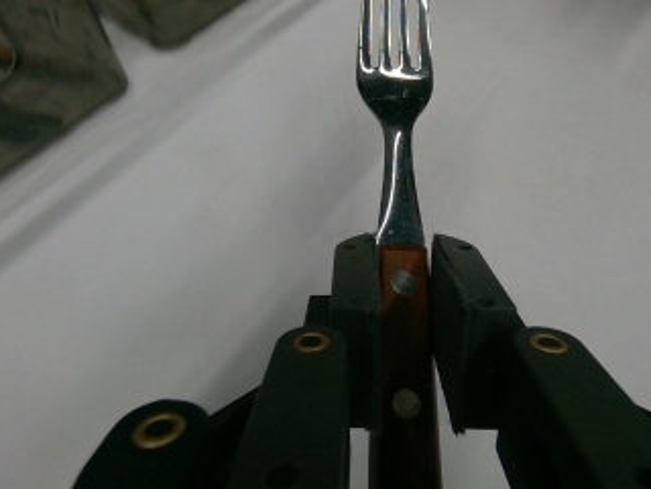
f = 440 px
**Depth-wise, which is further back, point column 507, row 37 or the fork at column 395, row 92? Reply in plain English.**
Of point column 507, row 37 and the fork at column 395, row 92, the one sitting further away is point column 507, row 37.

